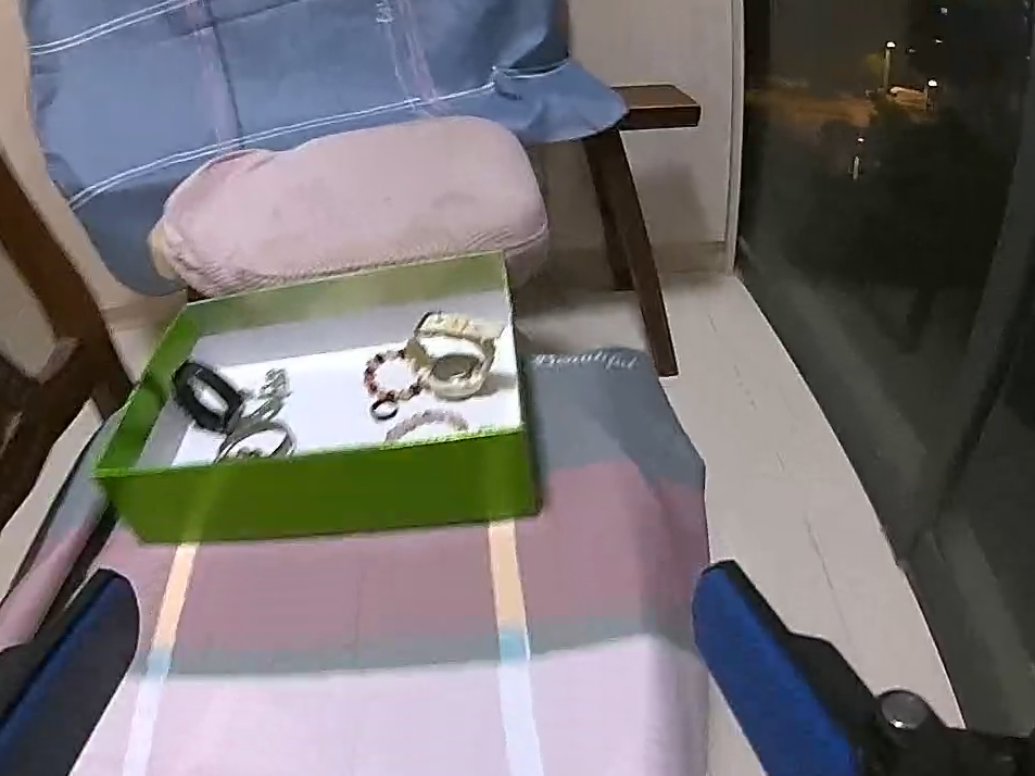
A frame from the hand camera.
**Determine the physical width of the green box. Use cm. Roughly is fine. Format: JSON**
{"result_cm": 30}

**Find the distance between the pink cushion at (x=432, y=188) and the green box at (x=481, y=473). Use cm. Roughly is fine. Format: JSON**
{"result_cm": 36}

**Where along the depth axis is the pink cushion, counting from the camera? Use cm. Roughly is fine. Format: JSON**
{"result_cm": 63}

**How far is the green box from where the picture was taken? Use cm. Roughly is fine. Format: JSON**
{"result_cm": 37}

